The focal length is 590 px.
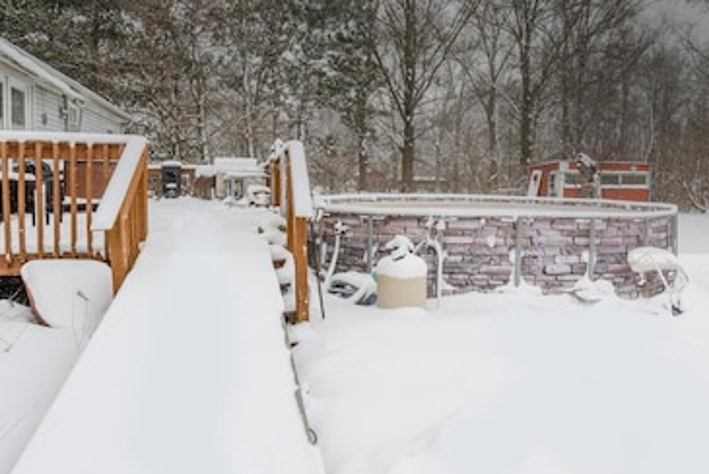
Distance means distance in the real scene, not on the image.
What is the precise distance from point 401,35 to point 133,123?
8.91 m

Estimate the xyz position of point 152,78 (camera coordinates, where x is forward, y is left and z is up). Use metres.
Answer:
(17.24, 5.75, 4.58)

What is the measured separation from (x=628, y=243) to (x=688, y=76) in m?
18.4

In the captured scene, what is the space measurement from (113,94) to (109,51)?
1301mm

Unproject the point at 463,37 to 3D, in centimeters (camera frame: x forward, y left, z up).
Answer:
(1694, -323, 591)

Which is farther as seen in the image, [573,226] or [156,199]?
[156,199]

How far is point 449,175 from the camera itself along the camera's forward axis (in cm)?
1923

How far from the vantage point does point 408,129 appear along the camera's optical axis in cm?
1572

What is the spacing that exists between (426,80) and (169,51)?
728 cm

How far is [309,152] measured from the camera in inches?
761

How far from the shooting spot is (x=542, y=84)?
1717cm

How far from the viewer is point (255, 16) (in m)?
17.5

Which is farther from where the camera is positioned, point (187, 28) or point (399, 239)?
point (187, 28)

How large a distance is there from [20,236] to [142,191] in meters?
1.18

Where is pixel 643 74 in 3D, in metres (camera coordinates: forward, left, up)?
(19.93, -10.30, 5.77)

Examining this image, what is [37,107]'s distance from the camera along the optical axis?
1284cm

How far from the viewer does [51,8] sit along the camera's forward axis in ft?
55.5

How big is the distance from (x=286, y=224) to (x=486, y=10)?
13953 mm

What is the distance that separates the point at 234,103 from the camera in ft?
57.7

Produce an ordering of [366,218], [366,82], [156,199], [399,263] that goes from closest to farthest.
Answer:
[399,263]
[366,218]
[156,199]
[366,82]

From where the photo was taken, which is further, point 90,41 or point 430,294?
point 90,41

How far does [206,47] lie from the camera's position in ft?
57.9

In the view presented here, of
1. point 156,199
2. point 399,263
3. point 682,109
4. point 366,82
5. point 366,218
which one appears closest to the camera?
point 399,263
